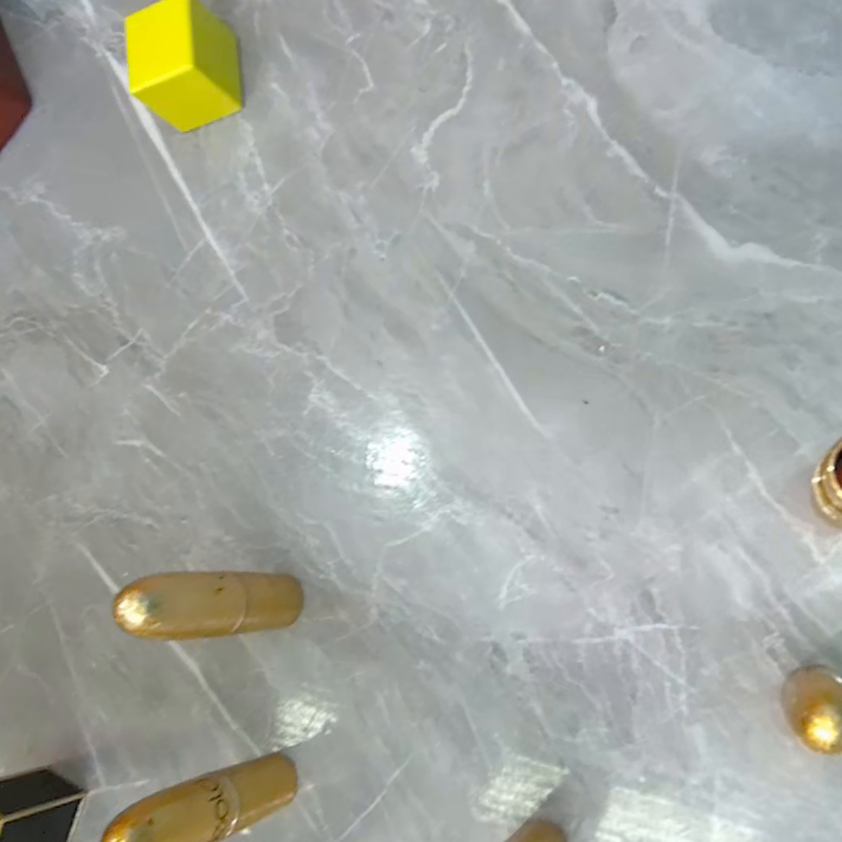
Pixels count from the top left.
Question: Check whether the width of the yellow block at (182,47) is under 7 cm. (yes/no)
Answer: yes

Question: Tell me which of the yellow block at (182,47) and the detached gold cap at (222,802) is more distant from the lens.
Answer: yellow block

